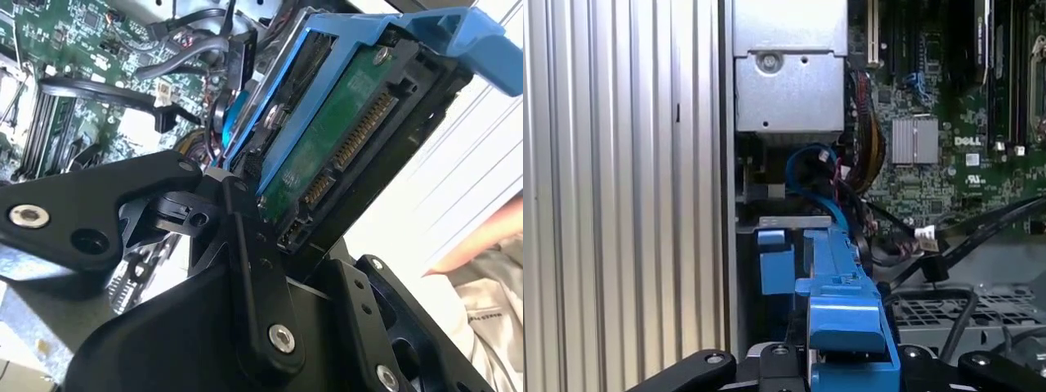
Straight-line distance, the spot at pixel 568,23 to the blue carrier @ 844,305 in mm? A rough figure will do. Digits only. 413
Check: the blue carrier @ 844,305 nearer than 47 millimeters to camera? No
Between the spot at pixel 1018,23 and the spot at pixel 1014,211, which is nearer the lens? spot at pixel 1014,211
